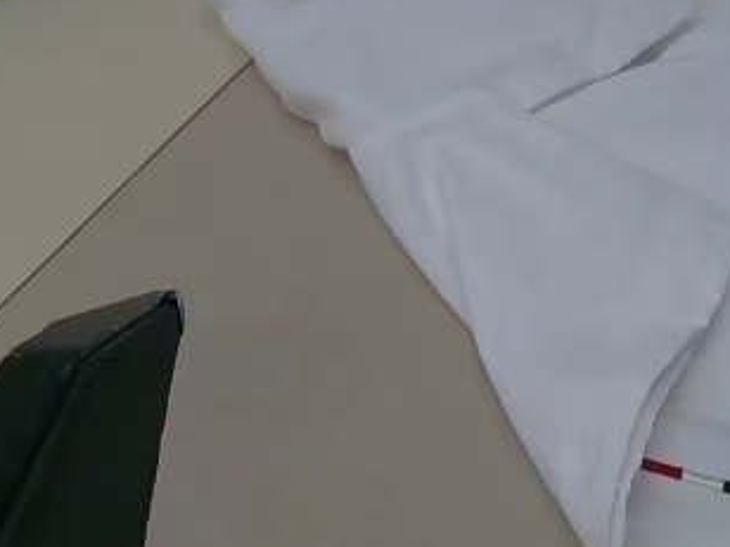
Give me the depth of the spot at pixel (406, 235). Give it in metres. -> 0.365 m
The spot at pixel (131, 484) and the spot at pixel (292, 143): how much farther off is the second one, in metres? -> 0.343 m
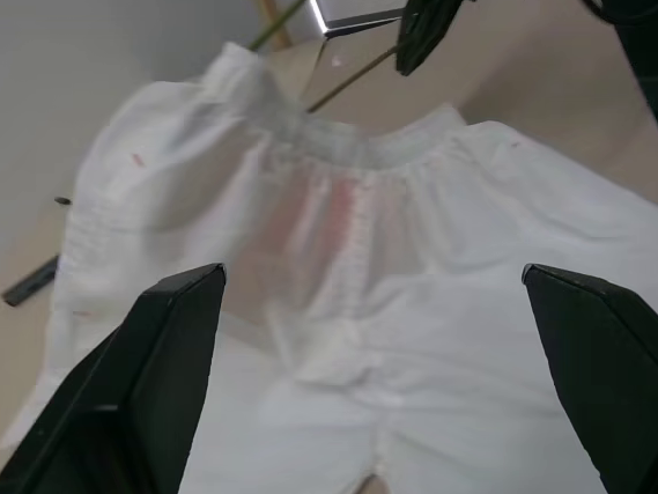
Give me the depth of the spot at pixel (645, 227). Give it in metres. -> 0.306 m
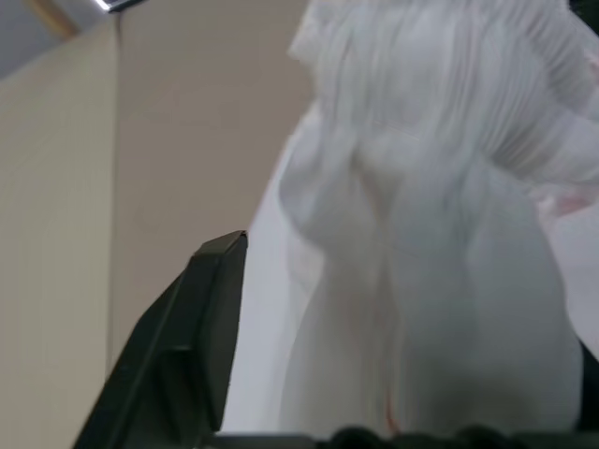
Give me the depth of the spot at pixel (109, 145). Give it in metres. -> 0.414 m
